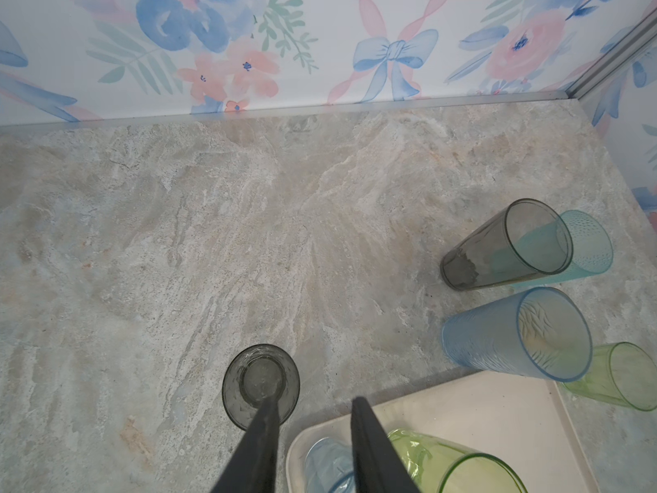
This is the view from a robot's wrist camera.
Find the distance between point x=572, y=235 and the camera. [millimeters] 362 millimeters.
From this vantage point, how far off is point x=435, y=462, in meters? I'd say 0.240 meters.
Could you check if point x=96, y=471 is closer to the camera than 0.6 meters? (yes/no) Yes.
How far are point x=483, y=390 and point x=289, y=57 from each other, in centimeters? About 52.7 centimeters, straight-line.
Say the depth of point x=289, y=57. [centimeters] The depth is 41.9 centimeters.
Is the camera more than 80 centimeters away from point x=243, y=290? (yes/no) No.
